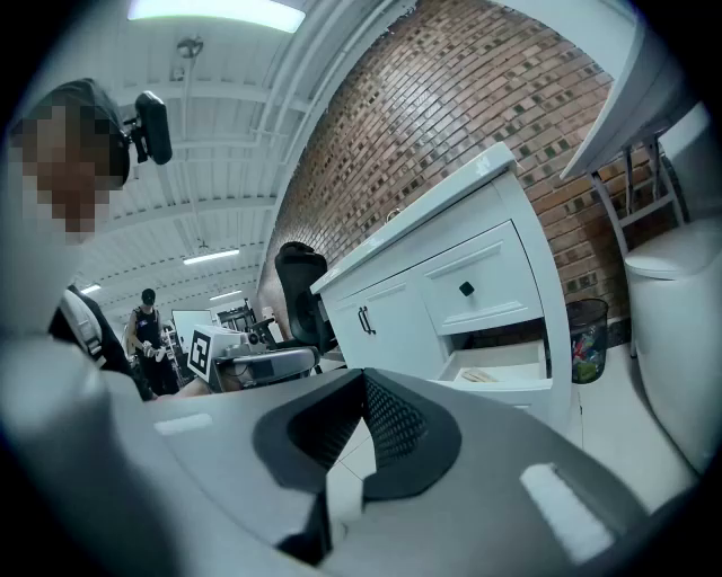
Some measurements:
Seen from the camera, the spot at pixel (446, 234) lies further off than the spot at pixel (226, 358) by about 22 cm.
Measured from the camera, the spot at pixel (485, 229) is 32 cm away.
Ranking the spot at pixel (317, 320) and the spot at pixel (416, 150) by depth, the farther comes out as the spot at pixel (317, 320).
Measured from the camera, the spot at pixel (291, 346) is 106 cm away.
